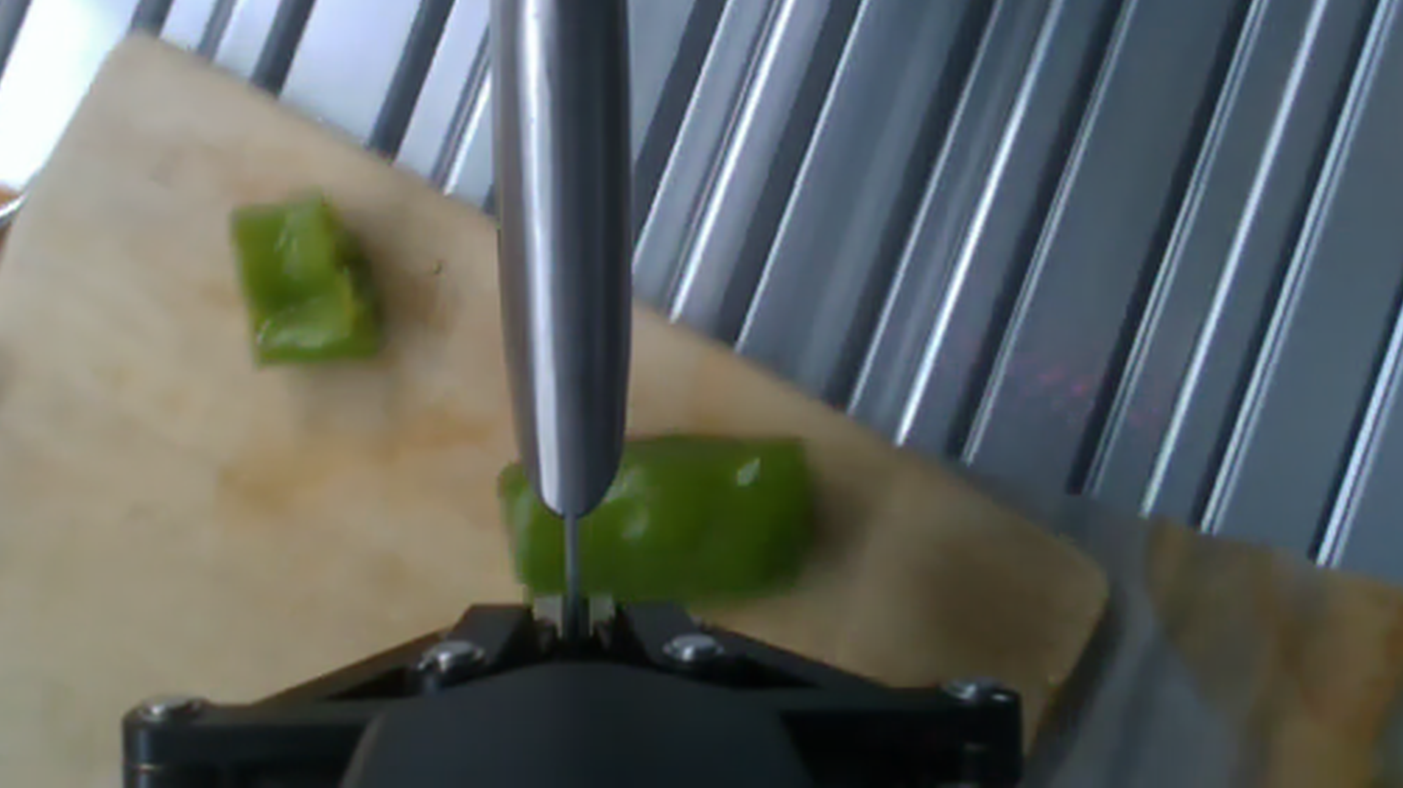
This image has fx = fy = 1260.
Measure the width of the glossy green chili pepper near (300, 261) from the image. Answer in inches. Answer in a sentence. To fit around the glossy green chili pepper near (300, 261), the fingers should spread 1.4 inches.
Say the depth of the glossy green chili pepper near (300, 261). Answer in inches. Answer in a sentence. The glossy green chili pepper near (300, 261) lies at roughly 13.4 inches from the camera.
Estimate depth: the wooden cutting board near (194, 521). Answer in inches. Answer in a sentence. The wooden cutting board near (194, 521) appears at a camera distance of 14.2 inches.
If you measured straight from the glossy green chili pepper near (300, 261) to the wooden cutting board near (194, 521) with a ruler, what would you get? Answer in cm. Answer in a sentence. The straight-line distance between the glossy green chili pepper near (300, 261) and the wooden cutting board near (194, 521) is 8.4 centimeters.
